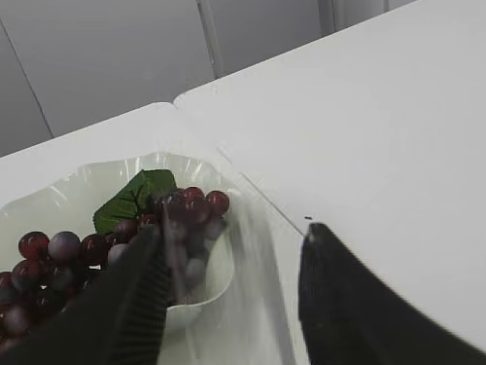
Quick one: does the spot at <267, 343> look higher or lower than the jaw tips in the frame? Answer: lower
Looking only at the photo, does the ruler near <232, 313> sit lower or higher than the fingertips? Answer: lower
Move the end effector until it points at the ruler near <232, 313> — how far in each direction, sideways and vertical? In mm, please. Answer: right 4 millimeters / down 170 millimeters
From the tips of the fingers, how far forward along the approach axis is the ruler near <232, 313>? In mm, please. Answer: 147 millimeters
